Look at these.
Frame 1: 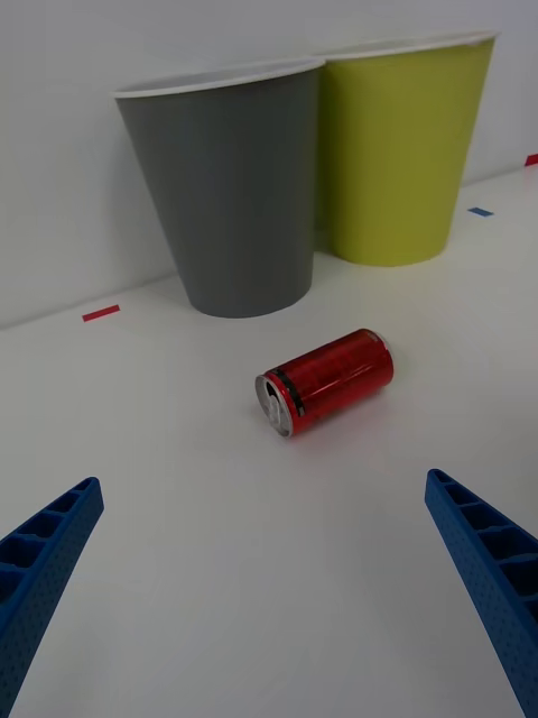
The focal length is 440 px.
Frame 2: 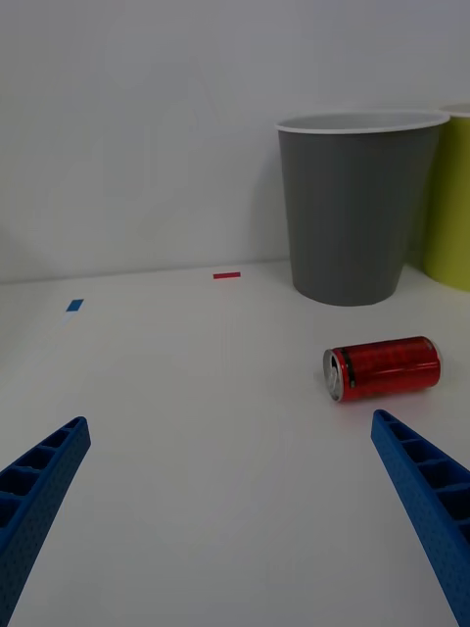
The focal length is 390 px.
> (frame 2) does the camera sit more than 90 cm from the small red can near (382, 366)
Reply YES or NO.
NO
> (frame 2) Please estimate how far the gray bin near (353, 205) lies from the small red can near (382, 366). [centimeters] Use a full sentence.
From the gray bin near (353, 205) to the small red can near (382, 366) it is 19.9 cm.
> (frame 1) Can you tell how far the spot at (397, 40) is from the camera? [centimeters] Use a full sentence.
From the lens, the spot at (397, 40) is about 56.1 cm away.
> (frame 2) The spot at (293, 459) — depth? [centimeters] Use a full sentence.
Looking through the camera, the spot at (293, 459) is about 32.7 cm away.
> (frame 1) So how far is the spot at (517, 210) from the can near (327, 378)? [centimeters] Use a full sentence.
Between the spot at (517, 210) and the can near (327, 378), the distance is 51.6 cm.
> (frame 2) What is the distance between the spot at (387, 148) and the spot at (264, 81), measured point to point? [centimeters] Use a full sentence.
The straight-line distance between the spot at (387, 148) and the spot at (264, 81) is 23.6 cm.
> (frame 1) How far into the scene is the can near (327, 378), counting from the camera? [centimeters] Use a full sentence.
The depth of the can near (327, 378) is 32.6 cm.
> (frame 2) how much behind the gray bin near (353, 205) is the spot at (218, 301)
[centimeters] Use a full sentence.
The depth of the spot at (218, 301) exceeds that of the gray bin near (353, 205) by 12.5 cm.
